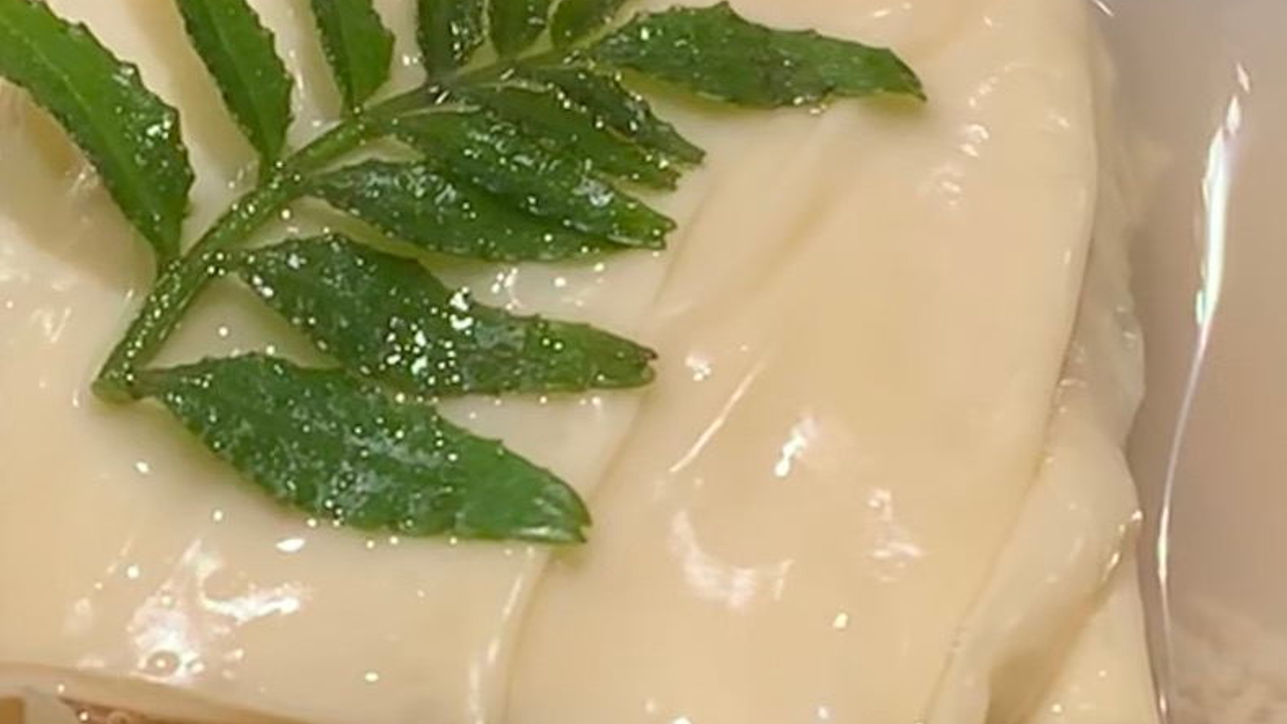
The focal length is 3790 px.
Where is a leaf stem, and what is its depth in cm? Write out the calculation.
Position in the image: (245, 232)
Endpoints: (95, 377), (436, 88)
Span in the image = sqrt((436 - 95)^2 + (377 - 88)^2) = 447 px
Actual span ≈ 2.3 cm
Distance from the camera = focal length * actual span / span in the image = 3790 * 2.3 / 447 = 19.5 cm
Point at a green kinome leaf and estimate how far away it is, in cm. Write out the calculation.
Position in the image: (364, 452)
Endpoints: (149, 380), (586, 530)
Span in the image = sqrt((586 - 149)^2 + (530 - 380)^2) = 462 px
Actual span ≈ 2.3 cm
Distance from the camera = focal length * actual span / span in the image = 3790 * 2.3 / 462 = 18.9 cm
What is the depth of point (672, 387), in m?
0.195
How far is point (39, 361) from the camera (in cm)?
19.5
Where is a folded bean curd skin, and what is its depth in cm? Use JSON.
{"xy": [787, 309], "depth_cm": 19.7}
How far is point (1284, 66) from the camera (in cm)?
23.8
